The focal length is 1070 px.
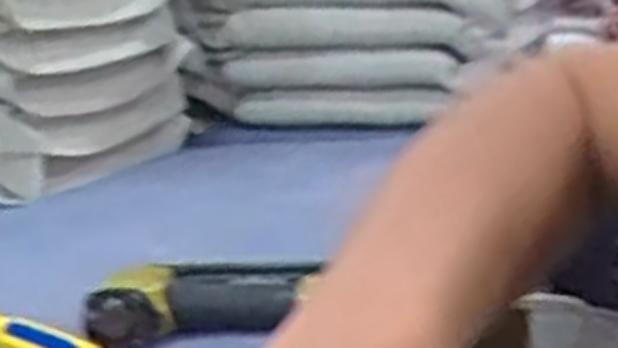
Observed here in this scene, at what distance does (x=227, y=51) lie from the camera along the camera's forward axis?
66.57 inches

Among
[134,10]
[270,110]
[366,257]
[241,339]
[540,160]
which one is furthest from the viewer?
[270,110]

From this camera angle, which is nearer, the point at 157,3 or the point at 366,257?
the point at 366,257

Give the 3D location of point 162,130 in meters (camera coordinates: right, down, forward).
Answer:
(-0.216, -0.065, 1.573)

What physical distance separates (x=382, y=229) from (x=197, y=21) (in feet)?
4.388

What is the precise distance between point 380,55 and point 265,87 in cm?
18.7

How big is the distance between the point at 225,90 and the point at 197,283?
95.5 centimetres

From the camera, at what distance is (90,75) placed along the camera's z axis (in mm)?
1436

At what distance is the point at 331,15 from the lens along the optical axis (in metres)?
1.691

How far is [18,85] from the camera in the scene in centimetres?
130.6

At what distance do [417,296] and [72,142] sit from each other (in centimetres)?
112.3

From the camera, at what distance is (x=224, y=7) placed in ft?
6.163

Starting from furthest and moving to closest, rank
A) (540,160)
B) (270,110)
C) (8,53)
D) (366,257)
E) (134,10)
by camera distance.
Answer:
(270,110), (134,10), (8,53), (540,160), (366,257)

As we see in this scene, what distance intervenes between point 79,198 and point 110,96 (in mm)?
200

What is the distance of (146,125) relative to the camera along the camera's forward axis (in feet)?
5.045

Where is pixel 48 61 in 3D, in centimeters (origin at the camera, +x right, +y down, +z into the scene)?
(-33.3, -14.4, 136.4)

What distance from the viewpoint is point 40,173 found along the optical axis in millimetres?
1323

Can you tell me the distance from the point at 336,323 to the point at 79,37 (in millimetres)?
1186

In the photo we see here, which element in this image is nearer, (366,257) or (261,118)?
(366,257)

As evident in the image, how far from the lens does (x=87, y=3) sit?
4.804 ft

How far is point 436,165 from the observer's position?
0.416 m

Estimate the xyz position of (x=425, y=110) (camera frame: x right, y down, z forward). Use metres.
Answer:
(0.187, -0.101, 1.743)
